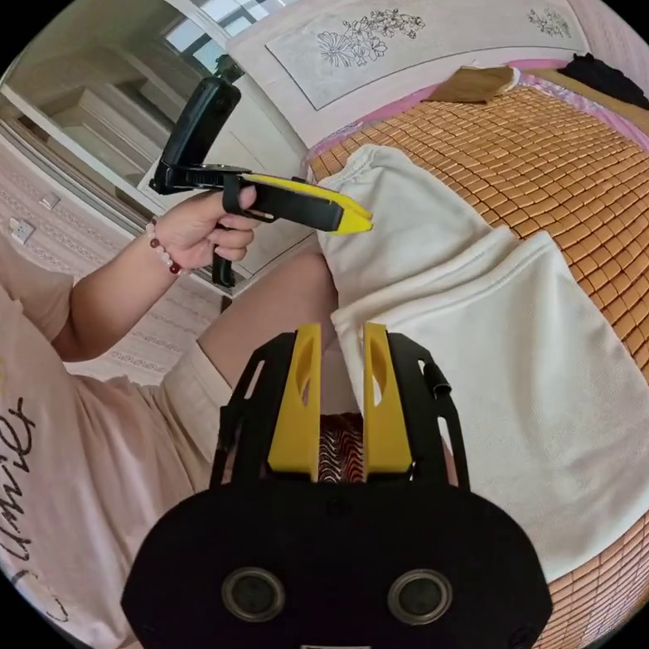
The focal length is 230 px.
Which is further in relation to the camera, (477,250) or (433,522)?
(477,250)

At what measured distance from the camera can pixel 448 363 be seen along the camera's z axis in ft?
0.701

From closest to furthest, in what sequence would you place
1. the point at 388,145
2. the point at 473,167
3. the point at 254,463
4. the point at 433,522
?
the point at 433,522 → the point at 254,463 → the point at 473,167 → the point at 388,145

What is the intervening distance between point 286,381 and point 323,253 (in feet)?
0.983

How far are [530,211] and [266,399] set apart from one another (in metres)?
0.409

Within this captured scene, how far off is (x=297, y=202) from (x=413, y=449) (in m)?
0.174

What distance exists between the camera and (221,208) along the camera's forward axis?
0.174 meters

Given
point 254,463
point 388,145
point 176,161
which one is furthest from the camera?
point 388,145

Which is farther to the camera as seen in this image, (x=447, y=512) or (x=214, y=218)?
(x=214, y=218)

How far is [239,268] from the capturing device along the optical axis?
149.0cm

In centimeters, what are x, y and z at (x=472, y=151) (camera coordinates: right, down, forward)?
(29.4, -35.4, 33.6)

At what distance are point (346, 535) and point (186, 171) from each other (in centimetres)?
25.5

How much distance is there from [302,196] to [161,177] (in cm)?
14.4

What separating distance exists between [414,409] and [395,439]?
0.013m

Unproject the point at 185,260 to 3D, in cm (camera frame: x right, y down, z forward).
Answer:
(-15.0, -6.7, 22.1)

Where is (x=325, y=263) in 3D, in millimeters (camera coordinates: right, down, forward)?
(1, -92, 348)

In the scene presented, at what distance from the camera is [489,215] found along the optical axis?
0.890 ft

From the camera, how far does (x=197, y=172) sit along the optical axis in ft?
0.533

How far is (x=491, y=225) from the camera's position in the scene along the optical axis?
265mm

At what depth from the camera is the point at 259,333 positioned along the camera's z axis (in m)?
0.308

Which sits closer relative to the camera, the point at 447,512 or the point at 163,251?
the point at 447,512

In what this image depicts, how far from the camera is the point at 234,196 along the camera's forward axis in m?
0.162

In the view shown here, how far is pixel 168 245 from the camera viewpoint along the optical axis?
0.671 feet
